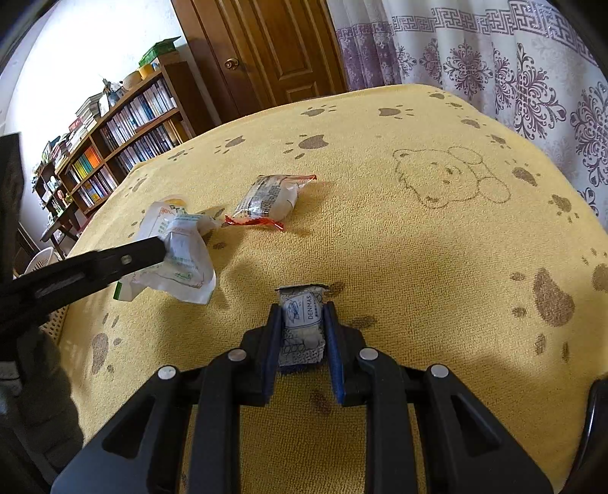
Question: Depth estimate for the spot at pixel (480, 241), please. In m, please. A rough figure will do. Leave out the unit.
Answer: 0.12

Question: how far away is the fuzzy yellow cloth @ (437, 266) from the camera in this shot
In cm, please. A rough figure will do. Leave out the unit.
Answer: 12

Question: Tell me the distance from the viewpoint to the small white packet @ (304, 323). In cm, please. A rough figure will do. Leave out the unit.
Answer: 11

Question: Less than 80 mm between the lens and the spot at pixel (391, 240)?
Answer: No.

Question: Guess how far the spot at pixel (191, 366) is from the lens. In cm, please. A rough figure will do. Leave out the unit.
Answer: 12

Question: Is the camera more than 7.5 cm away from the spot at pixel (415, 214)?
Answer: Yes.

